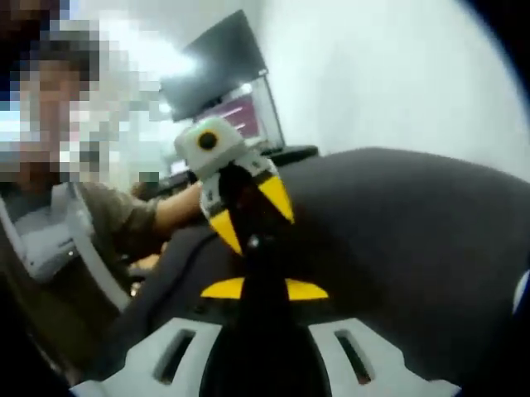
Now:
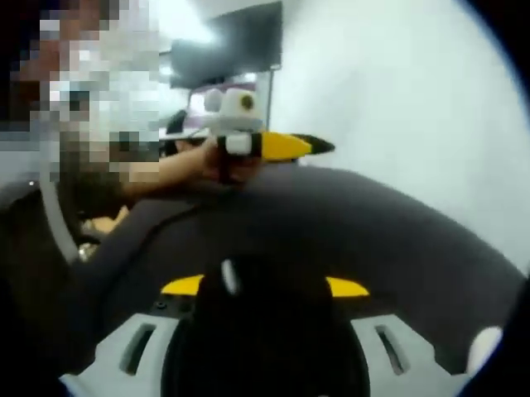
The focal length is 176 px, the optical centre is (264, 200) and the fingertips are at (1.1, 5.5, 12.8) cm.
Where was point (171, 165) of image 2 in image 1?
[188, 196]
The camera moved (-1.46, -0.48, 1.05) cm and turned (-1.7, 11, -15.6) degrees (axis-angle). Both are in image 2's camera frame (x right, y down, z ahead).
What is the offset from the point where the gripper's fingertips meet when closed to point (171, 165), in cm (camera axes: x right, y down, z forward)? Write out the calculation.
Same point in image 1: (188, 196)
Lens distortion: too large to triangulate
Estimated depth ≈ 28.2 cm
Right of the camera ≈ -17.0 cm
Down from the camera ≈ -6.4 cm
From the fingertips = (right, down, depth) - fingertips = (-17.0, -6.4, 28.2) - (1.1, 5.5, 12.8) = (-18.1, -11.9, 15.4) cm
If I closed now, would that point be between the fingertips? no
